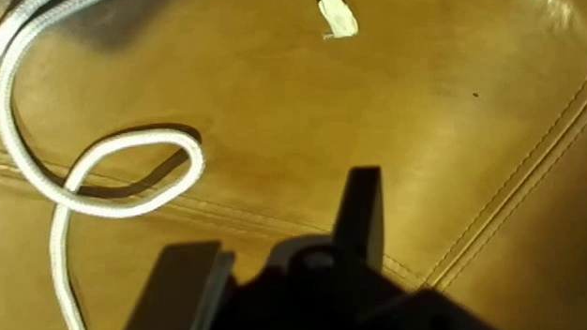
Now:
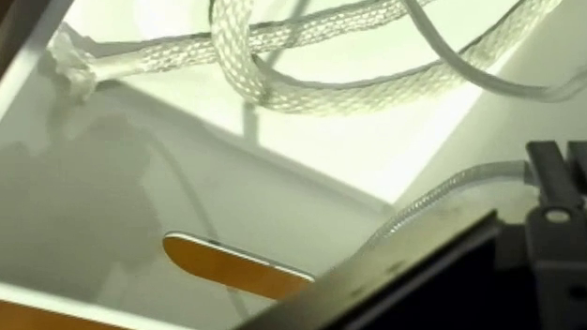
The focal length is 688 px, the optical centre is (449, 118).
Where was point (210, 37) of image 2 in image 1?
out of view
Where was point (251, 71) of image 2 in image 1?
out of view
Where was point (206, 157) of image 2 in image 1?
out of view
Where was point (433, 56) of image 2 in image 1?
out of view
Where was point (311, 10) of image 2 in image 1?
out of view
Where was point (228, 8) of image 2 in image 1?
out of view
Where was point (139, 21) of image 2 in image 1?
out of view
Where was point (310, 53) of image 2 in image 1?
out of view
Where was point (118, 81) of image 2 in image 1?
out of view
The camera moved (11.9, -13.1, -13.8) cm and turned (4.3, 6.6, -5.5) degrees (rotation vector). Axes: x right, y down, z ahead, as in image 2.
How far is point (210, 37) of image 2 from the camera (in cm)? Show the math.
Same point in image 1: out of view, so can't triangulate
Depth by eye ≈ 37.0 cm
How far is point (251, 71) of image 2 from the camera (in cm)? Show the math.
Same point in image 1: out of view, so can't triangulate
Depth by eye ≈ 38.6 cm
